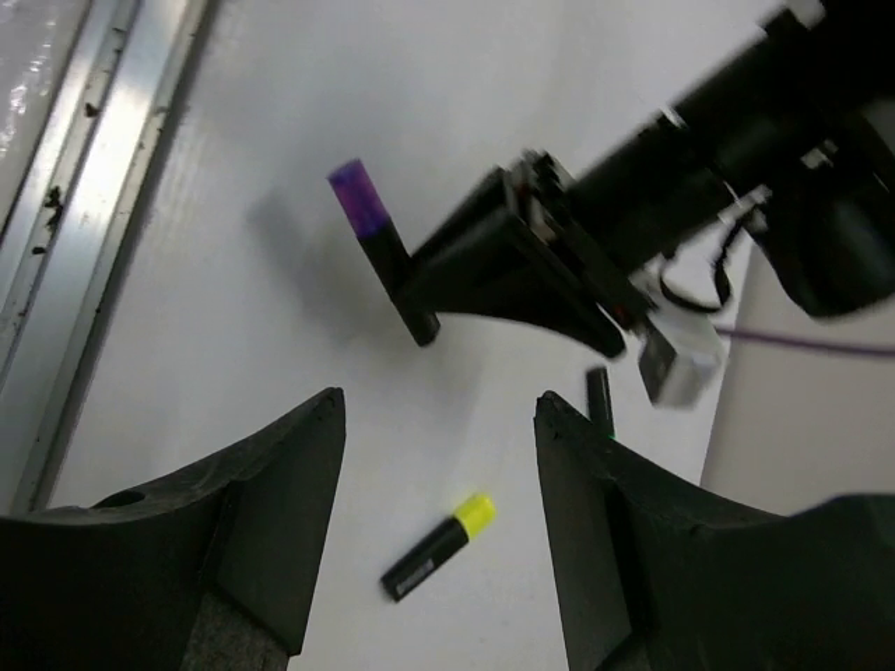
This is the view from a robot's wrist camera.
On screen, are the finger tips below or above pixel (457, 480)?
above
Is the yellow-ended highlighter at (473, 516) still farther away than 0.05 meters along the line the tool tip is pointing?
yes
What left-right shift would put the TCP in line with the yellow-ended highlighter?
0.016 meters right
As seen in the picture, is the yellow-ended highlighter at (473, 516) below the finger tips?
yes
